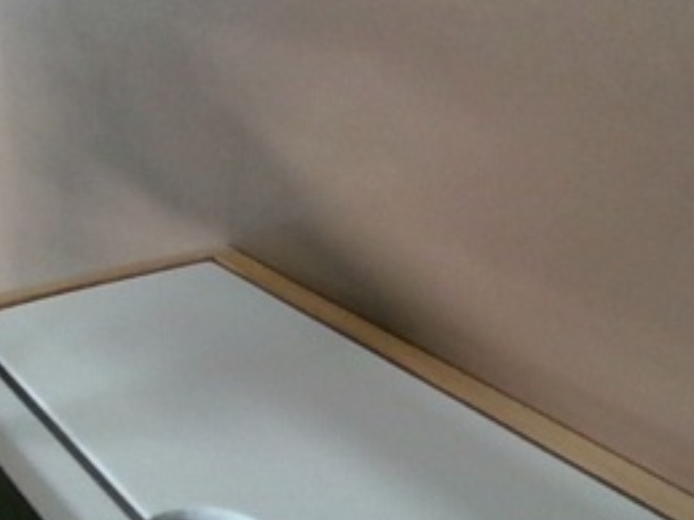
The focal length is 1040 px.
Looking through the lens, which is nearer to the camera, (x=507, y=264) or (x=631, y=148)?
(x=631, y=148)

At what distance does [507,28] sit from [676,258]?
0.235 ft

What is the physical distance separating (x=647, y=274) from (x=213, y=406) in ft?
0.381

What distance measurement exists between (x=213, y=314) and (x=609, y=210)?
0.139m

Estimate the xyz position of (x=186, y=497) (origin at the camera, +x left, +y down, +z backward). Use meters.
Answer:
(0.037, 0.054, -0.239)

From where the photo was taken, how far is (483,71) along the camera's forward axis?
27.2 centimetres

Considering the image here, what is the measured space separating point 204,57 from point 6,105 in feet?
0.770

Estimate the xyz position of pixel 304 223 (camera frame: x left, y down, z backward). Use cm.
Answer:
(1.5, -1.3, -35.5)

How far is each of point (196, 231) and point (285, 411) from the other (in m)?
0.159

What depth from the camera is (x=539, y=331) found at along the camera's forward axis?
277 millimetres

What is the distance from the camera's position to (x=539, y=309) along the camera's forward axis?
27.5 centimetres

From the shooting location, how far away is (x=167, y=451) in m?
0.257

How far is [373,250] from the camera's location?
327 millimetres

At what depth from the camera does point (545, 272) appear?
27.0cm

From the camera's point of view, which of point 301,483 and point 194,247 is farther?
point 194,247

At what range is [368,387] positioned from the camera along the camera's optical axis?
0.291 metres

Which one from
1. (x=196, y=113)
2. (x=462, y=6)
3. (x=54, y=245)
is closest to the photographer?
(x=462, y=6)

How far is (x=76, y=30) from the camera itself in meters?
0.476

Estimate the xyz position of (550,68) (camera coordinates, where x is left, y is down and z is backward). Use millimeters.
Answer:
(-49, -47, -253)

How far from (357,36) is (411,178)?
46 mm

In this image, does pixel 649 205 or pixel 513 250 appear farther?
pixel 513 250

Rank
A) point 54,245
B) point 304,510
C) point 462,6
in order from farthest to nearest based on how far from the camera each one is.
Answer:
1. point 54,245
2. point 462,6
3. point 304,510

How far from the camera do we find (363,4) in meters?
0.305
